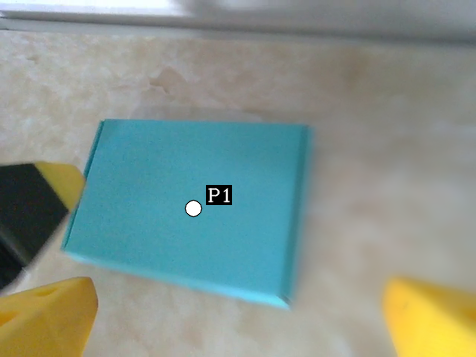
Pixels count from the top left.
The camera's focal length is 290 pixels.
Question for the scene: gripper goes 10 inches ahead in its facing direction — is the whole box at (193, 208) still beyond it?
no
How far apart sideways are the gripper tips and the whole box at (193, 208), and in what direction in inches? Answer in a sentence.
The left-right offset of the whole box at (193, 208) with respect to the end effector is 1.4 inches to the left.
